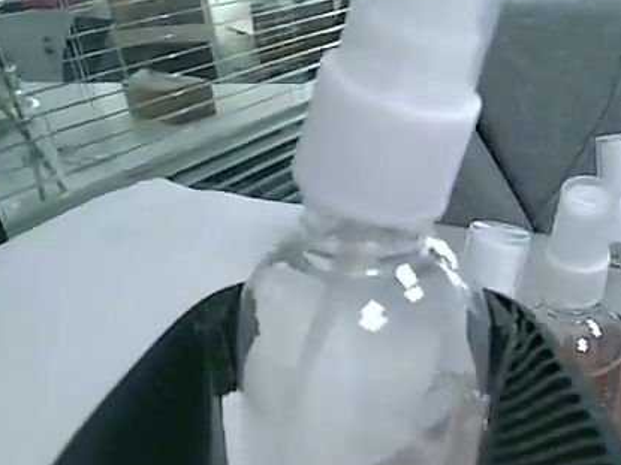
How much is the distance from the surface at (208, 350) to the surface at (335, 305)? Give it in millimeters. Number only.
26
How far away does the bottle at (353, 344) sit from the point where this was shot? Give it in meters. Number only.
0.11
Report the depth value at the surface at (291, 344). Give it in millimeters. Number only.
118
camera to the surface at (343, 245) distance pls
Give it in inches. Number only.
4
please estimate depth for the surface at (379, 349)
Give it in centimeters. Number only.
11
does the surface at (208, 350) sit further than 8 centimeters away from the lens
Yes.
